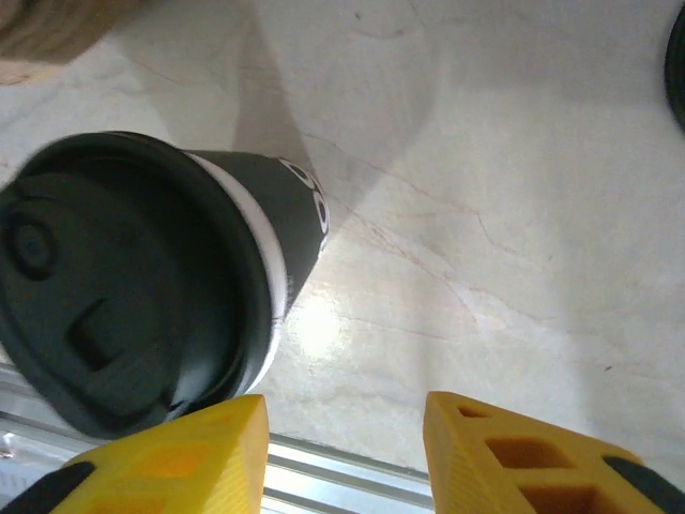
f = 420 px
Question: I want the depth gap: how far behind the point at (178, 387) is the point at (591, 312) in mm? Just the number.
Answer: 99

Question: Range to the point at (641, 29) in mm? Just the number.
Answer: 165

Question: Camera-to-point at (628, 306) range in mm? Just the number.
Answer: 197

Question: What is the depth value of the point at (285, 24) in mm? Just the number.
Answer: 195

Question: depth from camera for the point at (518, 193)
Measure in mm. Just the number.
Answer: 194

